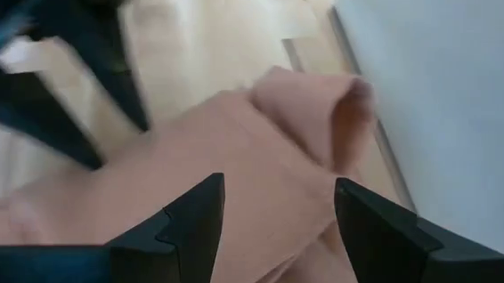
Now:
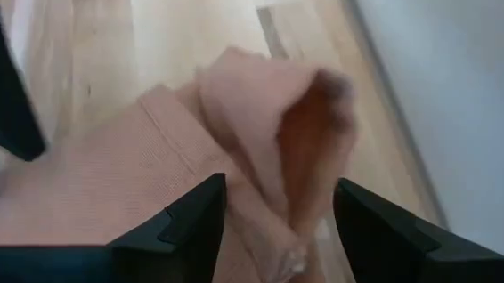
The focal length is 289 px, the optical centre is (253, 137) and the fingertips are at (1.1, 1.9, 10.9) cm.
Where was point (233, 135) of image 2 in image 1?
[290, 123]
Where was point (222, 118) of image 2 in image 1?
[277, 113]
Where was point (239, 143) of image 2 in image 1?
[294, 128]
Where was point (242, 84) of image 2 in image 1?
[297, 88]
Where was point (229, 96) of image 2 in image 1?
[284, 98]
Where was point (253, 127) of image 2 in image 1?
[308, 117]
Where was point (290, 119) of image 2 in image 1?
[335, 111]
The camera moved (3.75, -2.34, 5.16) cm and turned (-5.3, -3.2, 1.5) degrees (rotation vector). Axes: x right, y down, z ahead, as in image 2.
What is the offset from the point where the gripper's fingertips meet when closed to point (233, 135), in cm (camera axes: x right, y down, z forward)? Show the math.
Same point in image 1: (290, 123)
Lens distortion: small
Without the rotation = (290, 123) rotated by (5.3, 3.2, -1.5) degrees = (306, 95)
Disparity in x = 306 - 233 = 73 px
Pixels from centre = 306 - 253 = 53 px
Depth = (focal length × move right - pixels from centre × move ahead) / disparity = (289 × 3.75 - 53 × 5.16) / 73 = (1083.75 - 273.48) / 73 = 810.27 / 73 = 11.1 cm
Right of the camera = (x - centre x) × depth / focal length = (233 - 253) × 11.1 / 289 = -0.8 cm
Down from the camera = (y - centre y) × depth / focal length = (135 - 137) × 11.1 / 289 = -0.1 cm
Offset = (right, down, depth) - fingertips = (-0.8, -0.1, 11.1) - (1.1, 1.9, 10.9) = (-1.9, -2.0, 0.2) cm
Between the fingers? maybe
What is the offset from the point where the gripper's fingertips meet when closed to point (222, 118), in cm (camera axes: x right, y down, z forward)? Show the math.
Same point in image 1: (277, 113)
Lens distortion: small
Without the rotation = (277, 113) rotated by (5.3, 3.2, -1.5) degrees = (293, 85)
Disparity in x = 293 - 222 = 71 px
Pixels from centre = 293 - 253 = 40 px
Depth = (focal length × move right - pixels from centre × move ahead) / disparity = (289 × 3.75 - 40 × 5.16) / 71 = (1083.75 - 206.4) / 71 = 877.35 / 71 = 12.4 cm
Right of the camera = (x - centre x) × depth / focal length = (222 - 253) × 12.4 / 289 = -1.3 cm
Down from the camera = (y - centre y) × depth / focal length = (118 - 137) × 12.4 / 289 = -0.8 cm
Offset = (right, down, depth) - fingertips = (-1.3, -0.8, 12.4) - (1.1, 1.9, 10.9) = (-2.4, -2.7, 1.5) cm
Between the fingers? no
